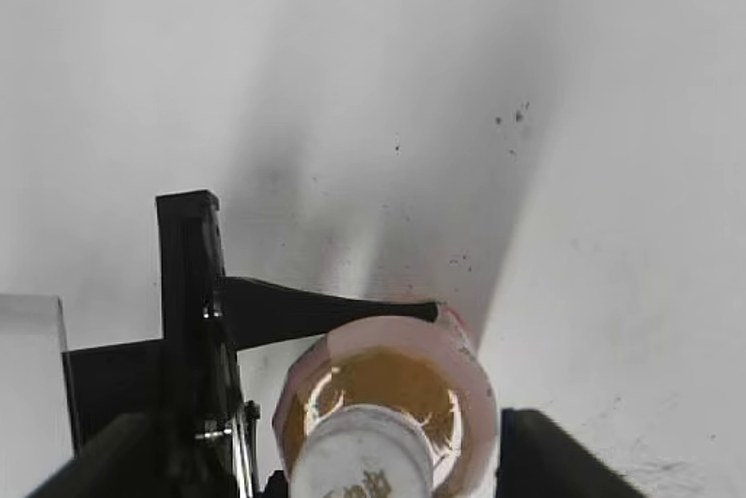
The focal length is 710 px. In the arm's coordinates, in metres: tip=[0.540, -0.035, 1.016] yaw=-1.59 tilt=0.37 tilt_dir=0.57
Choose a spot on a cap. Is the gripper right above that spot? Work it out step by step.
Cap: pixel (359, 482)
Where the gripper would land: (356, 416)
Offset right in the image ≈ 0.002 m
Offset up in the image ≈ -0.012 m
Image right, in the arm's axes = (cos(yaw), sin(yaw)) = (cos(-1.59), sin(-1.59)) = (-0.019, -1.000)
Image up, in the arm's axes = (-sin(yaw), cos(yaw)) = (1.000, -0.019)
Move = offset right · image right + offset up · image up = 0.002 · (-0.019, -1.000) + (-0.012) · (1.000, -0.019) = (-0.012, -0.002) m
New position = tip + move = (0.540, -0.035) + (-0.012, -0.002) = (0.528, -0.037) m
Distance to move = √((-0.012)² + (-0.002)²) = 0.012 m
Lined up (within 0.02 m)? 0.012 < 0.02, so yes
